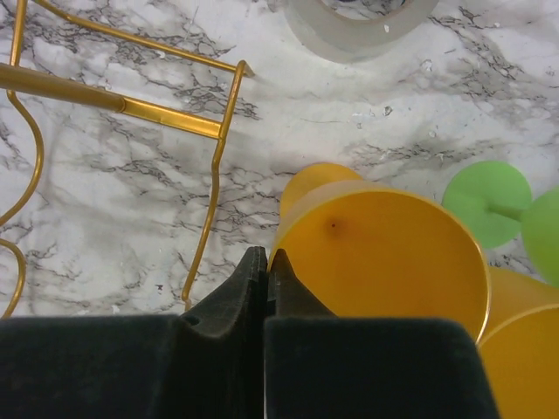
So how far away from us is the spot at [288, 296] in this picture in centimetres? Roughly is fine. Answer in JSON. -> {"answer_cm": 9}
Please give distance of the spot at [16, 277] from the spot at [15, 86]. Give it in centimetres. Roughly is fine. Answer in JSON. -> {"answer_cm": 23}
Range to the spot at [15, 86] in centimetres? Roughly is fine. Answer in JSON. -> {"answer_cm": 14}
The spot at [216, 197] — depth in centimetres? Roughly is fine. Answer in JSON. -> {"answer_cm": 27}
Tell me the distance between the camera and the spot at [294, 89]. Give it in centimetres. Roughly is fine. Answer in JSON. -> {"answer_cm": 27}
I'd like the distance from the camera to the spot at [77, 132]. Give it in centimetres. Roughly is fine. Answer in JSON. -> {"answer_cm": 28}
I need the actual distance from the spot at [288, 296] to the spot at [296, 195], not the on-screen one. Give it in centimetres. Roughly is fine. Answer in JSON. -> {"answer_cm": 18}
